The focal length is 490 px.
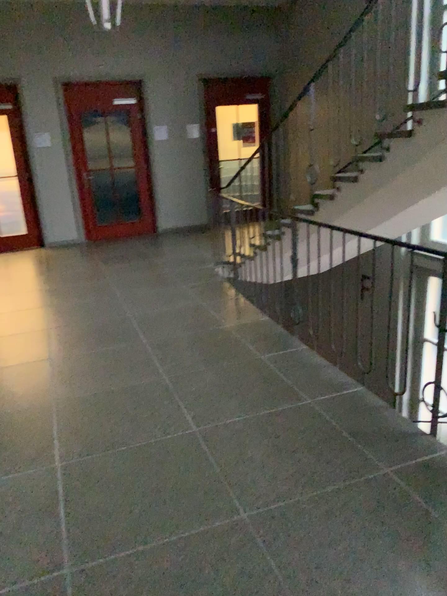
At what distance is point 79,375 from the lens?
3291mm

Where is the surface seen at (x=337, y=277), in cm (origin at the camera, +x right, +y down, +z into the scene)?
(72, -9, 309)

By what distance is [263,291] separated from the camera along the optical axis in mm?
4051

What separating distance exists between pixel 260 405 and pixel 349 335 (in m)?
0.69

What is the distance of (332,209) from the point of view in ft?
13.9

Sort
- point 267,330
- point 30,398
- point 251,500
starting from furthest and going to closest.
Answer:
point 267,330, point 30,398, point 251,500

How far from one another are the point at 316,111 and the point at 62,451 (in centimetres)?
327

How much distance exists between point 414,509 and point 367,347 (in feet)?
3.37

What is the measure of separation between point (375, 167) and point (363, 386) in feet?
5.54

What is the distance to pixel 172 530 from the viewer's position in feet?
6.31

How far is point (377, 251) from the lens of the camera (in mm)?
2643

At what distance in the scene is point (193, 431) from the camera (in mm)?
2594

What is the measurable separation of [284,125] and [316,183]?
0.73 meters

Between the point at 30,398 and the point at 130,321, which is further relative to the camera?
the point at 130,321

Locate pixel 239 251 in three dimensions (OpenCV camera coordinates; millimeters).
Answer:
(154, -357, 4402)

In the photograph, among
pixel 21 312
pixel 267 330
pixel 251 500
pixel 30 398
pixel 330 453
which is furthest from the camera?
pixel 21 312

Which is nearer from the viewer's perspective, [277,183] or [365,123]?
[365,123]

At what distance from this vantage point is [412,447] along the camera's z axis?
7.73 ft

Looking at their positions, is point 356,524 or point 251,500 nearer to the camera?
point 356,524

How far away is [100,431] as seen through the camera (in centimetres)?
263

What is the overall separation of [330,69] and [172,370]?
2669mm

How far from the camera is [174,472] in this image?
227cm

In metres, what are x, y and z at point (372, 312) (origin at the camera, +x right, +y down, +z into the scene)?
(0.84, 0.12, 2.77)
